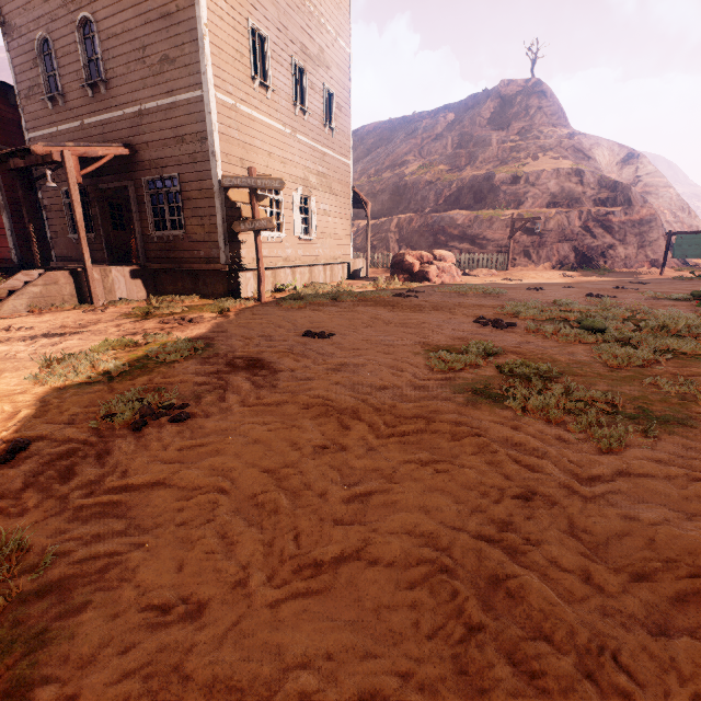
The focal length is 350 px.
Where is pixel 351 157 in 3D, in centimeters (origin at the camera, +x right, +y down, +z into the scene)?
(2, -834, 1512)

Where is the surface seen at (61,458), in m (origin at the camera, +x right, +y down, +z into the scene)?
(-2.12, 0.79, 2.58)

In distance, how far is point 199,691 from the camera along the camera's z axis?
1215 mm

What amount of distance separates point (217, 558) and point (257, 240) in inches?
322

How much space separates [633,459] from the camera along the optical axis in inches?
99.4

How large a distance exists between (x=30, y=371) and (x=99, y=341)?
54.5 inches

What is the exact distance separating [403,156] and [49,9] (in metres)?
37.7

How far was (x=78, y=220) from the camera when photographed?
8602mm

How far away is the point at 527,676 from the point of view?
4.11 feet

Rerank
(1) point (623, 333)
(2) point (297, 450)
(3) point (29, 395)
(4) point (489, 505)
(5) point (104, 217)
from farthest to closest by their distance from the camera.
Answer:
(5) point (104, 217)
(1) point (623, 333)
(3) point (29, 395)
(2) point (297, 450)
(4) point (489, 505)

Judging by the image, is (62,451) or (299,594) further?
(62,451)

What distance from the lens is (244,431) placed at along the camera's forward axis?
2934 millimetres

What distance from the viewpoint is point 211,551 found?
1.76 meters

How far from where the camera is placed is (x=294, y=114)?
11281 mm

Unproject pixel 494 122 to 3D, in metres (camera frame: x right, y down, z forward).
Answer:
(17.11, -27.12, 41.62)

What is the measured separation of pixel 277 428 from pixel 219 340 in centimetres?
354

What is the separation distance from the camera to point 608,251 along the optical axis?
21.4 m

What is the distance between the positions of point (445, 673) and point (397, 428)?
1741 mm

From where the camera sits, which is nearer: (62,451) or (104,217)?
(62,451)

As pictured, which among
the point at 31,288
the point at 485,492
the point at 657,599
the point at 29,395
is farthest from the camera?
the point at 31,288

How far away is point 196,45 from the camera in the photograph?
319 inches

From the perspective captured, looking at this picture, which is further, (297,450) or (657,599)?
(297,450)

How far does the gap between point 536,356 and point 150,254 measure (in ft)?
34.8
